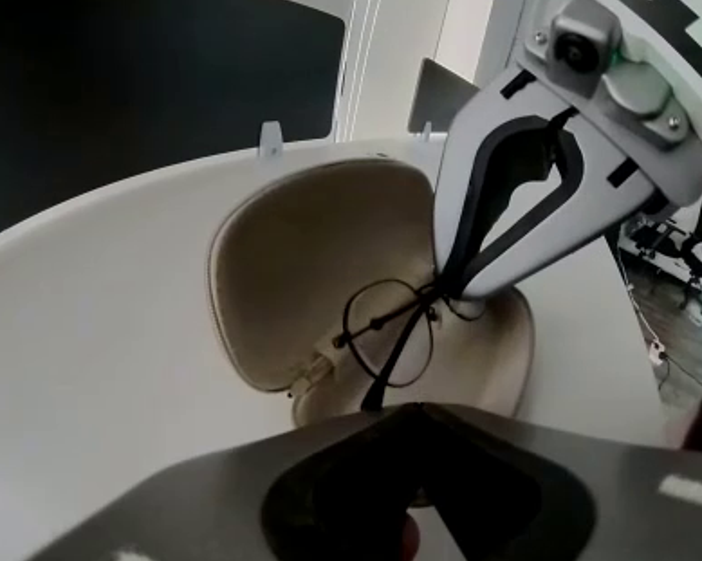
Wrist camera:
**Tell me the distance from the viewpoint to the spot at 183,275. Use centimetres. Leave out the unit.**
20.8

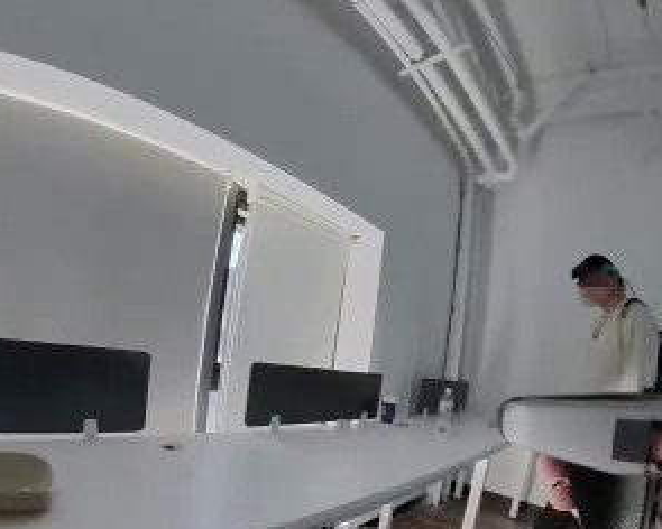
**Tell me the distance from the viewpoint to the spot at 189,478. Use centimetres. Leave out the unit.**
59.9

